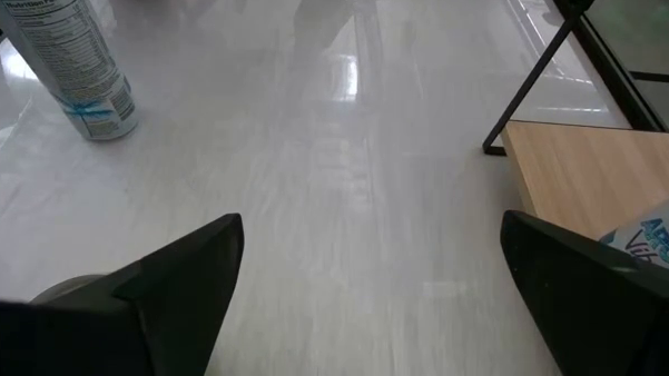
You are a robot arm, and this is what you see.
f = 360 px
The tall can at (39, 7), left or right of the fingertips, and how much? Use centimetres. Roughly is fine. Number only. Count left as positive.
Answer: 20
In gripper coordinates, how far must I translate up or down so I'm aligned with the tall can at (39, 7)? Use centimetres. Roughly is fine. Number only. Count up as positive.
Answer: 8
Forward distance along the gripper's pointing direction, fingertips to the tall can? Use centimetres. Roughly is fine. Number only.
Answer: 15
